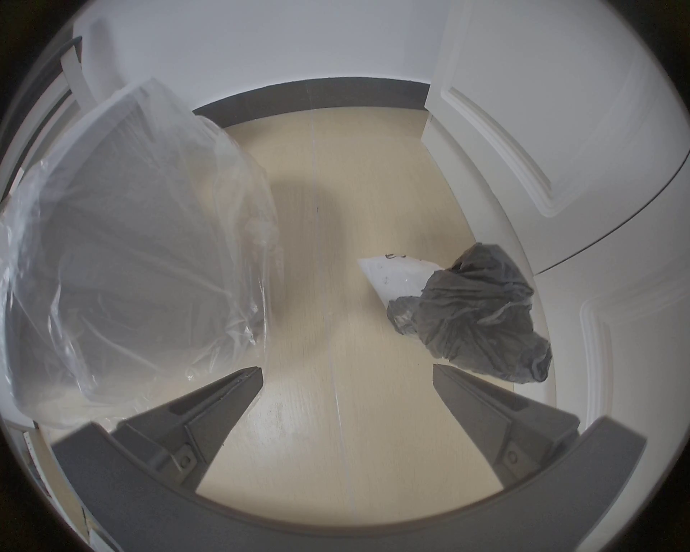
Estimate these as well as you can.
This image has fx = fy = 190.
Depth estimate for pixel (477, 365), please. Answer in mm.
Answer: 105 millimetres
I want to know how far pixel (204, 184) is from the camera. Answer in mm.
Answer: 300 millimetres
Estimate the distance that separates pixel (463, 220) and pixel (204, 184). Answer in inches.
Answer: 20.2 inches
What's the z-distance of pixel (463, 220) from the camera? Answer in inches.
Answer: 11.7 inches
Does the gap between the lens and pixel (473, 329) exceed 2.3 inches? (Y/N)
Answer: Y
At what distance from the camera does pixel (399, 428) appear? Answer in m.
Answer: 0.185 metres
